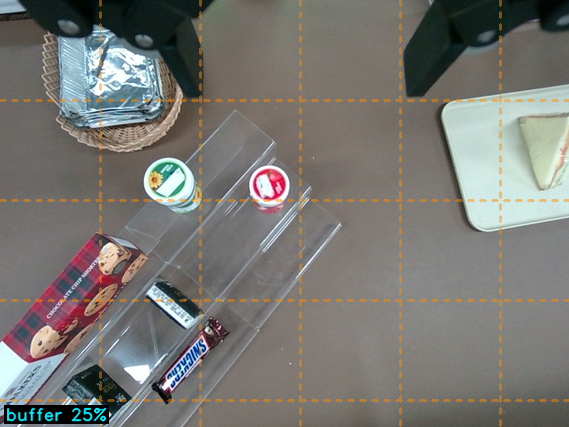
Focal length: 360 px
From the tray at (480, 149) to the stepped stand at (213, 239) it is 20.6 in.
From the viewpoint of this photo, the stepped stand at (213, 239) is 24.2 in away.
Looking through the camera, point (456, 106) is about 27.2 in away.
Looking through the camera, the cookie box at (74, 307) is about 15.3 in away.
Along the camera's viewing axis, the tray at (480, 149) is 26.7 in out.
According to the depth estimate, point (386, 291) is 24.1 in from the camera.
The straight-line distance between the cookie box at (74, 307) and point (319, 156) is 17.6 in.
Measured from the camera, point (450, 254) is 24.9 in away.
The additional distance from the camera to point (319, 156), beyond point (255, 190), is 8.6 in.
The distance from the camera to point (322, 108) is 26.4 in.
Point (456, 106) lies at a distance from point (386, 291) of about 15.1 in.
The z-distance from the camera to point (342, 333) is 23.5 in.
